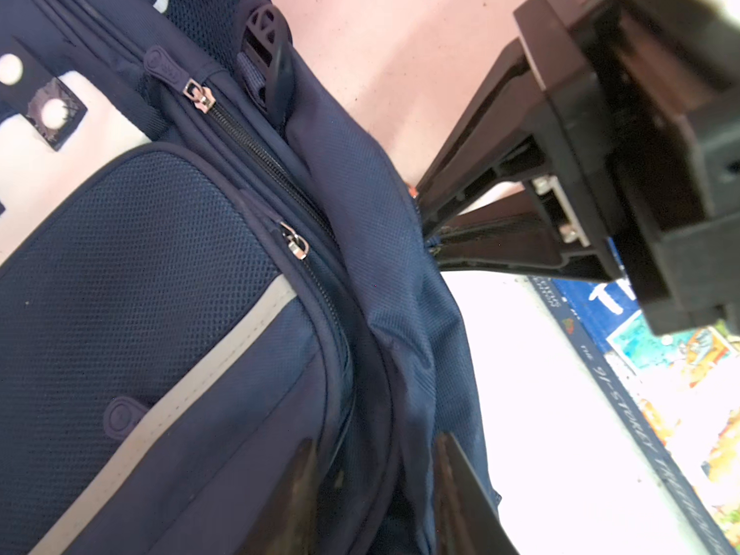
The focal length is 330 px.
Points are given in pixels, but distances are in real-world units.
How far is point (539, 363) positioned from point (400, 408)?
0.339ft

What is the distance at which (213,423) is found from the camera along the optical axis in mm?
109

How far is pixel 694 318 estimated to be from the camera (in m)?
0.085

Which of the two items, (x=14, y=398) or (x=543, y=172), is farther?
(x=14, y=398)

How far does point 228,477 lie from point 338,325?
5.7 centimetres

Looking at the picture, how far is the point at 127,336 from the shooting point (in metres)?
0.124

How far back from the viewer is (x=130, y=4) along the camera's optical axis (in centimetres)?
14.6

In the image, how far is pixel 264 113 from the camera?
5.56 inches

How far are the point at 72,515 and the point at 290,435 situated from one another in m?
0.083

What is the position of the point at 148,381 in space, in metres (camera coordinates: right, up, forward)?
(-0.081, -0.035, 0.119)

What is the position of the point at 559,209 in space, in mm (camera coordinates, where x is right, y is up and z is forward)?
(61, 21, 109)

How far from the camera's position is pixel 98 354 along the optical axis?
4.88 inches

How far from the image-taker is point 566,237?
4.32 inches

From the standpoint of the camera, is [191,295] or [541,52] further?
[191,295]

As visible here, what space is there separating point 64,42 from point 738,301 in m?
0.250

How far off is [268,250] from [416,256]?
5.4 cm

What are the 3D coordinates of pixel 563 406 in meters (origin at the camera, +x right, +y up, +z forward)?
(0.098, -0.061, 0.172)

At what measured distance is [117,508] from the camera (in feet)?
0.358

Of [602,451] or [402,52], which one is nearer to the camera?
[602,451]

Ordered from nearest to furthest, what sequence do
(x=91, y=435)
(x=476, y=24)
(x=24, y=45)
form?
1. (x=91, y=435)
2. (x=24, y=45)
3. (x=476, y=24)

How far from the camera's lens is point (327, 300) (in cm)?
11.8

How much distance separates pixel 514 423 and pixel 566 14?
161 mm

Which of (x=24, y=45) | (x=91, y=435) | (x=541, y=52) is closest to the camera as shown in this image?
(x=541, y=52)
